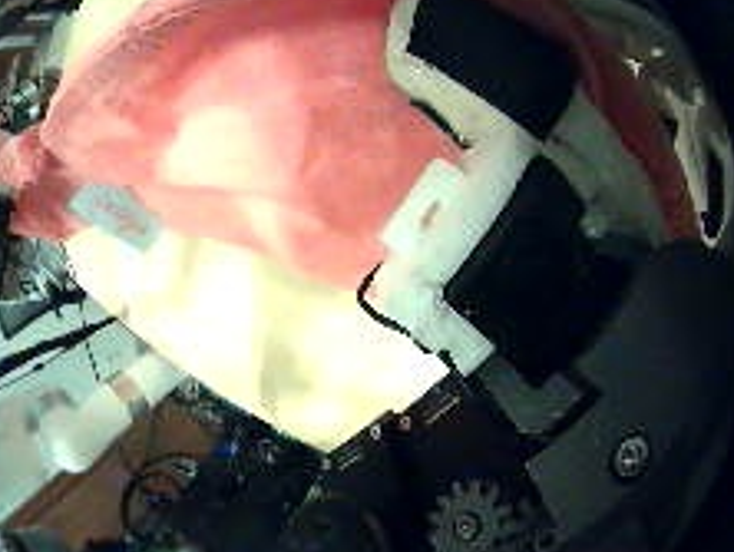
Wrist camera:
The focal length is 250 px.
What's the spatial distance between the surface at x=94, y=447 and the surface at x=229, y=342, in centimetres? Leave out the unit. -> 31.7
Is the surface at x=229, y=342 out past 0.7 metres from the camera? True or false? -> False.
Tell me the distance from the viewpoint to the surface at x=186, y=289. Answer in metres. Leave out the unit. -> 0.276
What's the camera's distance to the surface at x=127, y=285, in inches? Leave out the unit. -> 12.1
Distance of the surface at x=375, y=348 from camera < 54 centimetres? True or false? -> True.
